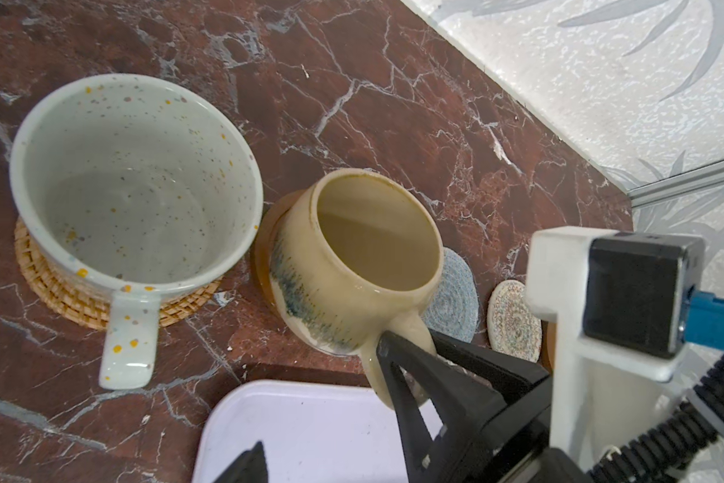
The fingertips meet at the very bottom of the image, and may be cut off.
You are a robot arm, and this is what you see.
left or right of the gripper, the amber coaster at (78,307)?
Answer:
left
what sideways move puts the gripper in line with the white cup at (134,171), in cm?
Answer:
My estimate is 16.1 cm left.
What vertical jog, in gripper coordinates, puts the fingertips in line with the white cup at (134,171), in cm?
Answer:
Go 2.8 cm up.
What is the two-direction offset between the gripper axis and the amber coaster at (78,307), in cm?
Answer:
Go 18.0 cm left and 3.1 cm down.
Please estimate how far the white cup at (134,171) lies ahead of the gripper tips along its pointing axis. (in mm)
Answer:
Looks like 167 mm.
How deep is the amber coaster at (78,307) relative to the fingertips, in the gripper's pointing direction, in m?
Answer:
Approximately 0.118 m.
